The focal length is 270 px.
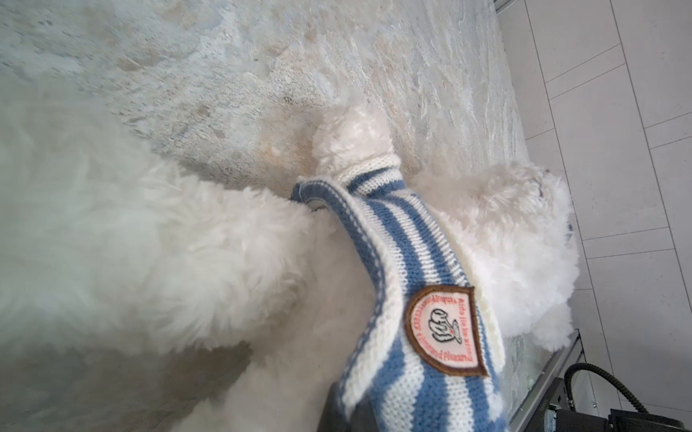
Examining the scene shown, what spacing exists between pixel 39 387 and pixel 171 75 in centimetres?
13.9

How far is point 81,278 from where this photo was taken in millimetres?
70

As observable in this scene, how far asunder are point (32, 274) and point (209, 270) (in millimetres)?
41

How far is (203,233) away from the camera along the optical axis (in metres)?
0.092

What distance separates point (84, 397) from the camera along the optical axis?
96 millimetres

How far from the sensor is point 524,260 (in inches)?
6.03

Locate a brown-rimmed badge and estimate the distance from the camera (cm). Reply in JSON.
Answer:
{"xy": [444, 329], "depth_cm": 9.7}

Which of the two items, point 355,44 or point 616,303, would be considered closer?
point 355,44

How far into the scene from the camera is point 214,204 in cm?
10.0

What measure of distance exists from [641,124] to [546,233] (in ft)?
1.914

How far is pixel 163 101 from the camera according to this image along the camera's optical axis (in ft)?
0.467

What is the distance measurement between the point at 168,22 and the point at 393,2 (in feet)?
0.873

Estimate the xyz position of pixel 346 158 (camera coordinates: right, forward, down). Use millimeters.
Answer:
(0, 158, -30)

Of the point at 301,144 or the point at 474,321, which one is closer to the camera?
the point at 474,321

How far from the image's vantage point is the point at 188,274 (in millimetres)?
87

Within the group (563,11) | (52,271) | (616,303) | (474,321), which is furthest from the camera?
(563,11)

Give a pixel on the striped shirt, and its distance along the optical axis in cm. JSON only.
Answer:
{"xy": [413, 252], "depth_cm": 11.1}

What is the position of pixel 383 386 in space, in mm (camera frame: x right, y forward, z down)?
(12, 80, 50)

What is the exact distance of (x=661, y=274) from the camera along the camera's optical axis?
487mm
